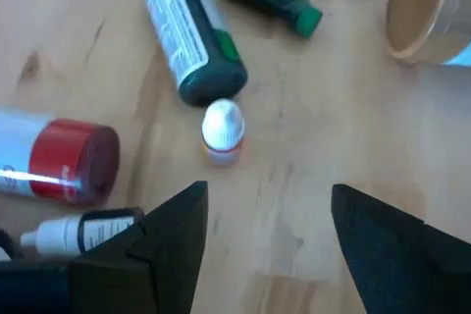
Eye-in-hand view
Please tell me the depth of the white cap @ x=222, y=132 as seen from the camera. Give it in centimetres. ~12.3 centimetres
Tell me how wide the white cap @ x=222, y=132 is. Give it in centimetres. ~1.7 centimetres
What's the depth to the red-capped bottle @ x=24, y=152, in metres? ~0.119 metres
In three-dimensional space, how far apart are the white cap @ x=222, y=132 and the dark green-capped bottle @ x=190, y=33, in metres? ~0.052 metres
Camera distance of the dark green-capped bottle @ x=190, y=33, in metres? ~0.143 metres
